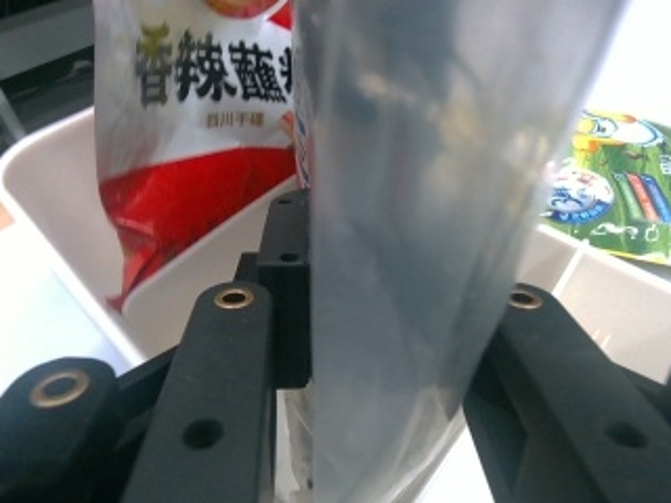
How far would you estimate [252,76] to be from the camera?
0.635 feet

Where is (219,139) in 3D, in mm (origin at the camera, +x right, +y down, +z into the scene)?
(-48, -46, 187)

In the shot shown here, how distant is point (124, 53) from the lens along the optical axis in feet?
0.431

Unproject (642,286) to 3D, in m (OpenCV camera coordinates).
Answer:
(0.108, 0.012, 0.162)

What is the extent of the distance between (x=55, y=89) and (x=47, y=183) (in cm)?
195.2

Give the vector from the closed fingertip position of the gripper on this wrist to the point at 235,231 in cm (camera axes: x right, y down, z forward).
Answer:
(-4.1, -0.3, 6.8)

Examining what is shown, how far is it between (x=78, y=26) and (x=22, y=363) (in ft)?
5.253

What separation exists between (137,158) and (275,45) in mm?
92

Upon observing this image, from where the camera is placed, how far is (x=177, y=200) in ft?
0.536

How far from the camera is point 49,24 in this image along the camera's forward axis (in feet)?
4.445

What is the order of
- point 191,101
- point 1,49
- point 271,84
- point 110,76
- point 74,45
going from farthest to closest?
point 74,45
point 1,49
point 271,84
point 191,101
point 110,76

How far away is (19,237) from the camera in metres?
0.264

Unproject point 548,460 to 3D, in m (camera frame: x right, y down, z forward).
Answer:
(0.026, 0.025, 0.055)

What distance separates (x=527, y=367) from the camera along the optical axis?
0.204 ft

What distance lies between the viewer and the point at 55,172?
17.2 centimetres

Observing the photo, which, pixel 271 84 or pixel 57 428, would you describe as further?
pixel 271 84

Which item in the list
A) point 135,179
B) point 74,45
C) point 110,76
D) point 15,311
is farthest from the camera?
point 74,45

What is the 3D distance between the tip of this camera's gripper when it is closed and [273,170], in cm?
10.8

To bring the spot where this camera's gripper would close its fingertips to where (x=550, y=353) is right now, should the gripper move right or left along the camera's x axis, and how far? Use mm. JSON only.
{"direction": "right", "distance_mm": 28}

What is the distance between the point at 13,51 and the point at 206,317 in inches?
65.51

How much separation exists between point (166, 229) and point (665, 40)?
48.8 centimetres

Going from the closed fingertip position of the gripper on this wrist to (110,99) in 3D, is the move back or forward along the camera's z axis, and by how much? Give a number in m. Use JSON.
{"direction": "forward", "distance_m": 0.024}

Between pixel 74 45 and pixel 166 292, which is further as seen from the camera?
pixel 74 45

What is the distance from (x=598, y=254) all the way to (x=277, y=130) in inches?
5.57

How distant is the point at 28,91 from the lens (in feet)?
5.535

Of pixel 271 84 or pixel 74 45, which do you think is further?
pixel 74 45

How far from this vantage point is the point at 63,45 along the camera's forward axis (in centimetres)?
142.0
